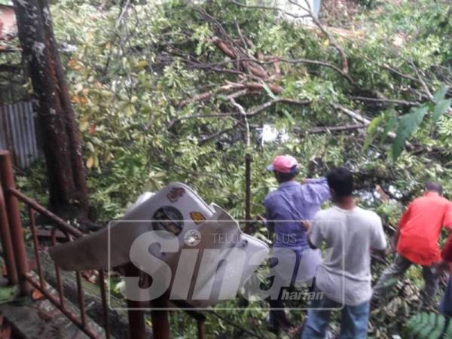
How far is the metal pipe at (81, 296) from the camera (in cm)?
227.7
